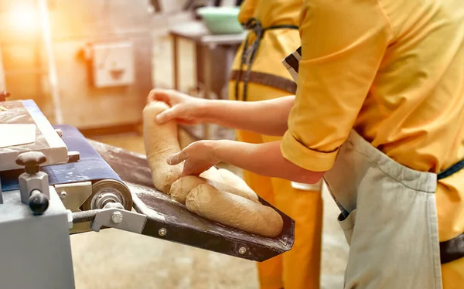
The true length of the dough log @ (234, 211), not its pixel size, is 0.8 feet.
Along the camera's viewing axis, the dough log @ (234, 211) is 6.6 feet out.
